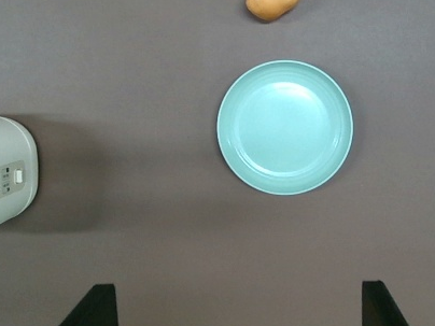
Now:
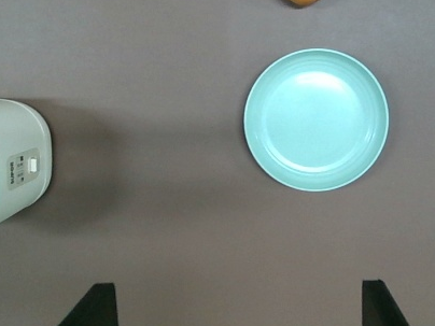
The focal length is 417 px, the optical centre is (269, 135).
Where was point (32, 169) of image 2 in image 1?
[18, 180]
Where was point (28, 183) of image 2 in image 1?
[14, 193]
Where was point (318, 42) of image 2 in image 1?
[285, 54]
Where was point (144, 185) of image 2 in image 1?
[126, 193]
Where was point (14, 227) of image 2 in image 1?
[2, 236]
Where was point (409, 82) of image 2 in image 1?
[372, 89]
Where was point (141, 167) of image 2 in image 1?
[123, 176]
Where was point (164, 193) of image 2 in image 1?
[145, 200]
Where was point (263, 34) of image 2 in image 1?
[233, 48]
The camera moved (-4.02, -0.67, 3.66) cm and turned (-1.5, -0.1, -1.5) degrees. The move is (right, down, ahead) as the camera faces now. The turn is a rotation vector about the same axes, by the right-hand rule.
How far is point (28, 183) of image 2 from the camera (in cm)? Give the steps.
Match in image 1: (14, 193)
Lens distortion: small
With the camera's turn undone = (14, 193) rotated by (1.5, 0.1, 1.5) degrees = (14, 175)
Parallax in x = 14 - 28 = -14 px
Pixels from centre = 14 - 269 = -255 px
Depth = (focal length * move right - pixels from centre * move ahead) / parallax = (417 * (-4.02) - (-255) * 3.66) / (-14) = (-1676.34 - (-933.3)) / (-14) = -743.04 / (-14) = 53.1 cm
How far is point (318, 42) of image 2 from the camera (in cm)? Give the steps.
Match in image 1: (285, 54)
Lens distortion: small
With the camera's turn undone = (285, 54) rotated by (1.5, 0.1, 1.5) degrees = (288, 43)
Parallax in x = 288 - 318 = -30 px
Pixels from centre = 288 - 269 = 19 px
Depth = (focal length * move right - pixels from centre * move ahead) / parallax = (417 * (-4.02) - 19 * 3.66) / (-30) = (-1676.34 - 69.54) / (-30) = -1745.88 / (-30) = 58.2 cm
